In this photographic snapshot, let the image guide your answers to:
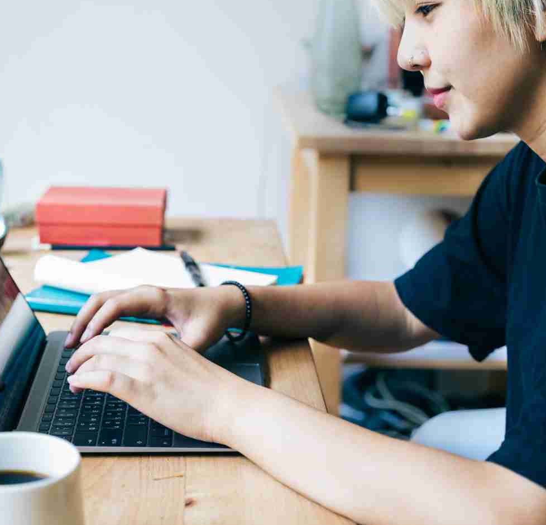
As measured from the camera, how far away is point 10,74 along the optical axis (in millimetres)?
2169

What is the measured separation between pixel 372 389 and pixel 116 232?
1245 millimetres

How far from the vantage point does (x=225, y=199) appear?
232cm

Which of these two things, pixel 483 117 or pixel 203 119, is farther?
pixel 203 119

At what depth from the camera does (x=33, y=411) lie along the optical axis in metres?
0.75

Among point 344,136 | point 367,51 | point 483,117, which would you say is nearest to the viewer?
point 483,117

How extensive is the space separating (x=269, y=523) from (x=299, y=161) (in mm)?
1524

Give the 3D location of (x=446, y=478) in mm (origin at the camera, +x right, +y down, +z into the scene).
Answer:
(121, 151, 624)

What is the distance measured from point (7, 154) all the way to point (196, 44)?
0.55 metres

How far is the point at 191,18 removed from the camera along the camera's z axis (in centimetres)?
219

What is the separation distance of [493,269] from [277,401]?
0.47 m

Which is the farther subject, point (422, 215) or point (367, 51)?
point (367, 51)

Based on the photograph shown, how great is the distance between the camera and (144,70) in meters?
2.21

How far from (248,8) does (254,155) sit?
0.37m

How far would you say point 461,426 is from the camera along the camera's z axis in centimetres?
113

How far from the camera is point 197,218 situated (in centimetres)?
157

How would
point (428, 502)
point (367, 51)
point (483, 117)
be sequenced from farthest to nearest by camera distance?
1. point (367, 51)
2. point (483, 117)
3. point (428, 502)

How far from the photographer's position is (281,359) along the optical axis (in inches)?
36.7

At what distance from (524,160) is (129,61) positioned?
1399mm

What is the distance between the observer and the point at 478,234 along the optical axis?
1.08m

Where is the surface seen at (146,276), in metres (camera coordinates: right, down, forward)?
(-0.16, 0.02, 1.13)

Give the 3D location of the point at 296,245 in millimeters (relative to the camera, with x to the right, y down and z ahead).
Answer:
(54, -39, 2080)

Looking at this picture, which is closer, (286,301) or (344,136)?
(286,301)
